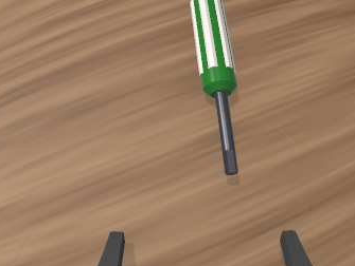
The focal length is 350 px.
From where the picture was taken, the spot at 245,165 is about 0.153 meters away.
From the spot at 65,120 to the spot at 247,80 it is 0.091 meters.
The estimated depth of the screwdriver at 215,64 from the camera is 0.152 meters.
The distance from the camera to the spot at 10,202 comes out to 0.148 meters.
From where the picture was taken, the spot at 314,61 is about 0.172 meters away.
